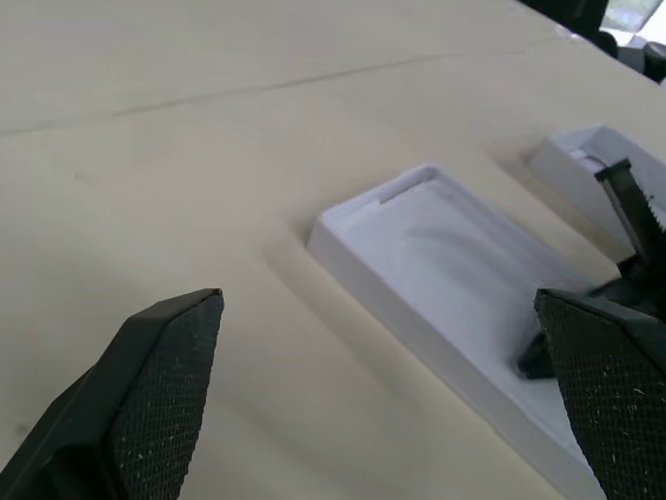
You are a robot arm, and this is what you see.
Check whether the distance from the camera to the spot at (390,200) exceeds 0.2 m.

Yes.

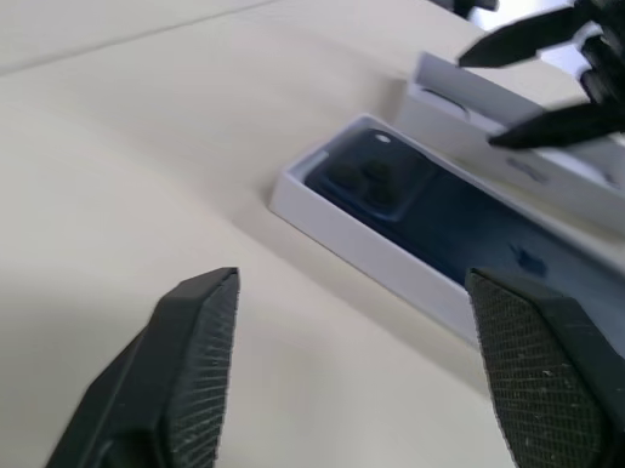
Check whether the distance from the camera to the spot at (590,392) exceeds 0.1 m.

No.

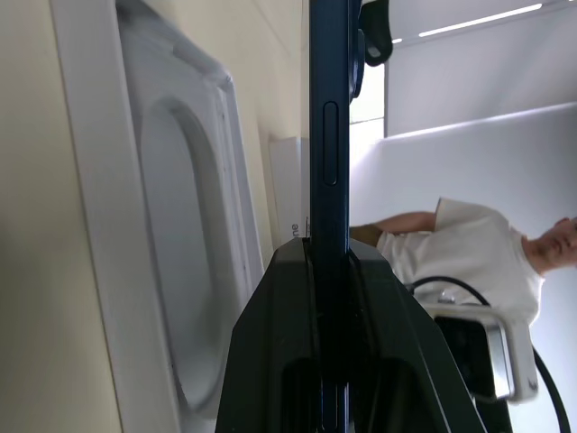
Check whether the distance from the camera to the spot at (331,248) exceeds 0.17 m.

No.

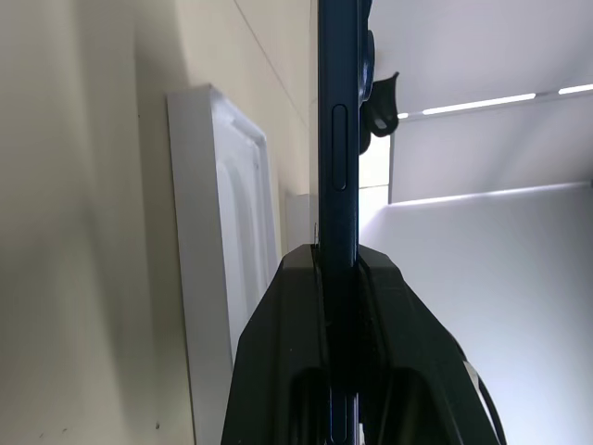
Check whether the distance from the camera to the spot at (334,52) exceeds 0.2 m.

No.

